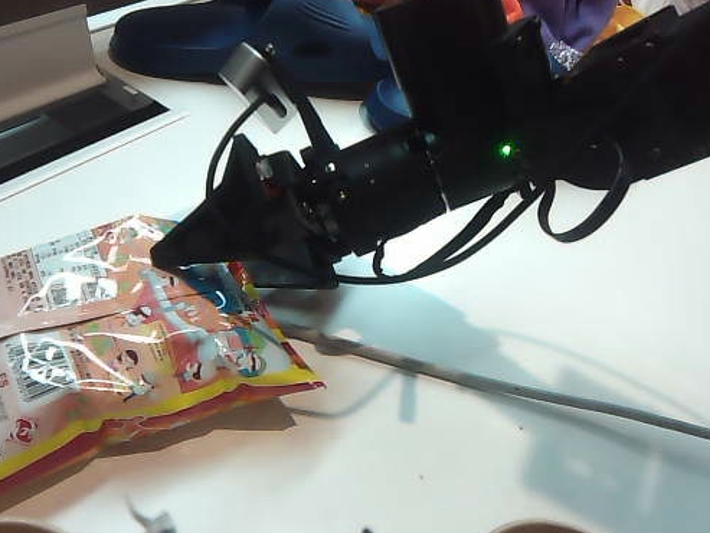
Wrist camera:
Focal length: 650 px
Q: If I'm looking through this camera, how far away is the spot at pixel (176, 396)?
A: Approx. 12.3 in
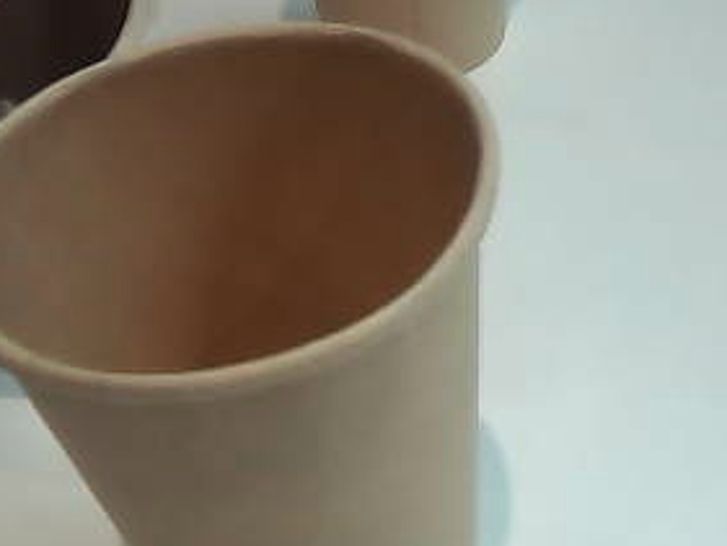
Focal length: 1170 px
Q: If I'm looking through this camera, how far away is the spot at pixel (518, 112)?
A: Approx. 12.8 in
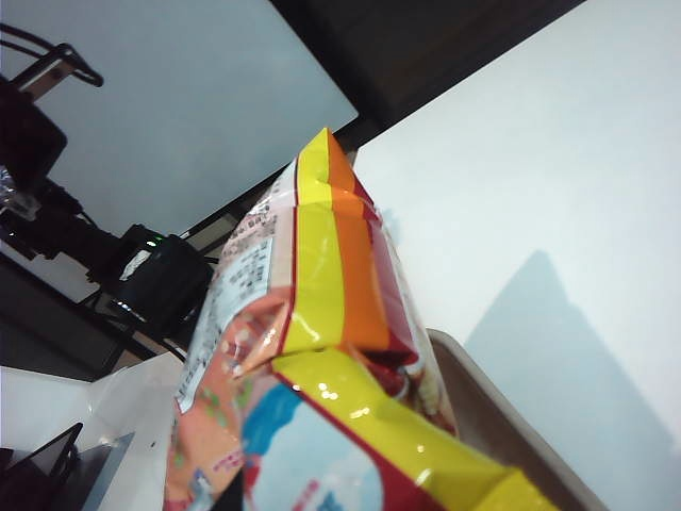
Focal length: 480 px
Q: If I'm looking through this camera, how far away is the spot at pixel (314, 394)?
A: Approx. 3.3 in
